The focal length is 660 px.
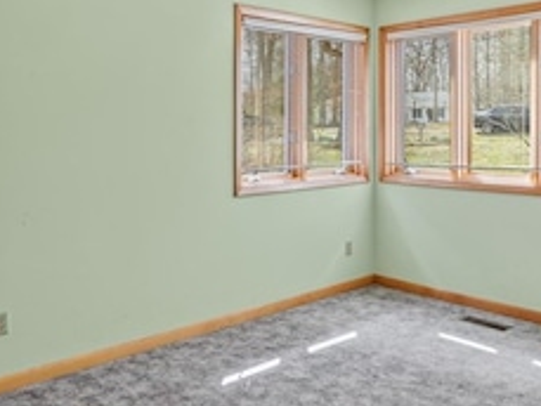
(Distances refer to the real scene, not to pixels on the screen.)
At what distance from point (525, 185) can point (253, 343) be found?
2150mm

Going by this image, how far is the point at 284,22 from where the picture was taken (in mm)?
4686

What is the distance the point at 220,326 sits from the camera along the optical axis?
14.6 feet

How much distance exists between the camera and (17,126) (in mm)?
3453

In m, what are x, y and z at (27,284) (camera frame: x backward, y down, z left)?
(-3.56, 0.41, 1.25)

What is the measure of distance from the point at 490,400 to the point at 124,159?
2.37 metres

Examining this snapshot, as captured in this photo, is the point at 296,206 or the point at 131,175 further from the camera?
the point at 296,206

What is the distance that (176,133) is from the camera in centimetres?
412

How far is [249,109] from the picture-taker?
4647mm

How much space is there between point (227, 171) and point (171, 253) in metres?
0.67

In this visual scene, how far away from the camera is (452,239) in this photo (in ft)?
16.0

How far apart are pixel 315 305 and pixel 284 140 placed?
4.10 ft

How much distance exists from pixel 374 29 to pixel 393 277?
2048mm

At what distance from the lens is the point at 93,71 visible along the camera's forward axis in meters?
3.71

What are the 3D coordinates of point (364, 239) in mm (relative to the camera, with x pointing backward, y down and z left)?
(-5428, 285, -798)

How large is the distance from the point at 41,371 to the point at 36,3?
6.36 feet

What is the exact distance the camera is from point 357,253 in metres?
5.38

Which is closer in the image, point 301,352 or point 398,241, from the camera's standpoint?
point 301,352

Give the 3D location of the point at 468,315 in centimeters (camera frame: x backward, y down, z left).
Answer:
(-461, 77, -141)

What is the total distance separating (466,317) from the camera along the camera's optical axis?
15.0 feet
